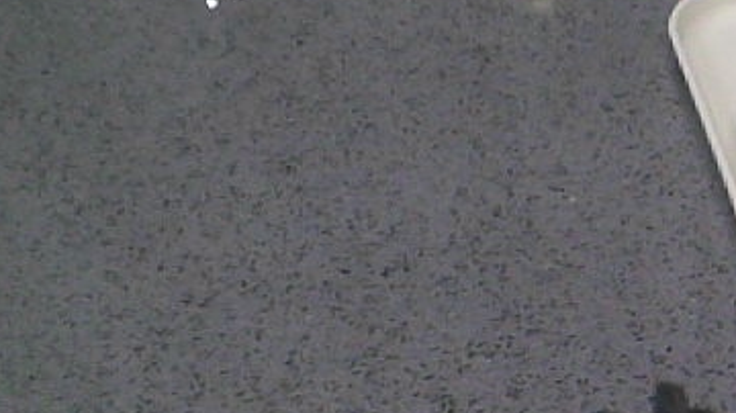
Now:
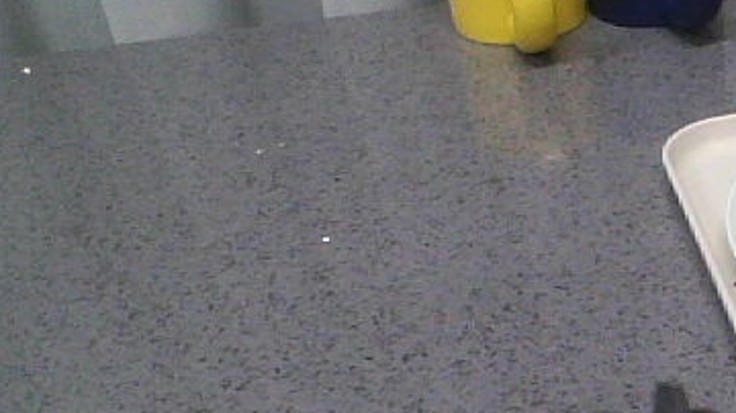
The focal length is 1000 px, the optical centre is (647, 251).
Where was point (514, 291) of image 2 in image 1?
[504, 192]
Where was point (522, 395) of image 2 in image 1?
[516, 321]
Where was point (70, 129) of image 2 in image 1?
out of view
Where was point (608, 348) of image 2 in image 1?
[609, 265]
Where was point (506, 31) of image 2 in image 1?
out of view
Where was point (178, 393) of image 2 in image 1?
[136, 308]
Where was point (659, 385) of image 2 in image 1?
[666, 312]
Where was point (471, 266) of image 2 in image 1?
[455, 158]
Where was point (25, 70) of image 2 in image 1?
out of view
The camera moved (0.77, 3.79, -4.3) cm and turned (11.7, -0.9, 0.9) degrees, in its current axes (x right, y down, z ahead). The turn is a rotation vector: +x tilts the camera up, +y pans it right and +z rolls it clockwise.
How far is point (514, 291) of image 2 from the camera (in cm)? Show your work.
In image 1: (504, 192)
Lens distortion: small
Without the rotation = (504, 192) rotated by (-11.7, 0.9, -0.9) degrees = (520, 399)
Disparity in y = 399 - 291 = 108 px
Pixels from centre = 399 - 251 = 148 px
Depth = (focal length * move down - pixels from centre * move ahead) / disparity = (1000 * 3.79 - 148 * (-4.3)) / 108 = (3790 - (-636.4)) / 108 = 4426.4 / 108 = 41.0 cm
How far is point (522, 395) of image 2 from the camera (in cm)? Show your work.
In image 1: (516, 321)
Lens distortion: small
Without the rotation = (516, 321) rotated by (-11.7, 0.9, -0.9) degrees = (530, 534)
Disparity in y = 534 - 395 = 139 px
Pixels from centre = 534 - 251 = 283 px
Depth = (focal length * move down - pixels from centre * move ahead) / disparity = (1000 * 3.79 - 283 * (-4.3)) / 139 = (3790 - (-1216.9)) / 139 = 5006.9 / 139 = 36.0 cm
